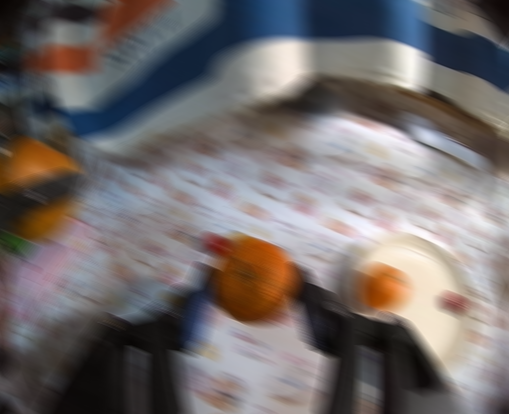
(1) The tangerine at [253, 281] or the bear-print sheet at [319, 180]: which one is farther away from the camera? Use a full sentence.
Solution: For the tangerine at [253, 281] versus the bear-print sheet at [319, 180], the deeper object is the bear-print sheet.
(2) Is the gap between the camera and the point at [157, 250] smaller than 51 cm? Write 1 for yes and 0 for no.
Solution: 1
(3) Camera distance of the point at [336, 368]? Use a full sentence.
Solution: From the viewpoint of this photo, the point at [336, 368] is 4.3 cm away.
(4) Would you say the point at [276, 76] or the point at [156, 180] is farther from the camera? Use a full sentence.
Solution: Of the point at [276, 76] and the point at [156, 180], the one with the larger depth is the point at [156, 180].
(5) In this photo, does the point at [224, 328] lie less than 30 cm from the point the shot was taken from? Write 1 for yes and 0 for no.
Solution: 1
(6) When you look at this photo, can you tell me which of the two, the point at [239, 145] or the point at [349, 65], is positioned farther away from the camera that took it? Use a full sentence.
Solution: Comparing how far the point at [239, 145] and the point at [349, 65] are from the camera, the farther is the point at [239, 145].
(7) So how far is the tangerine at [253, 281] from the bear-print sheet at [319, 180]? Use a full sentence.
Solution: The estimated distance from the bear-print sheet at [319, 180] to the tangerine at [253, 281] is 21.1 cm.
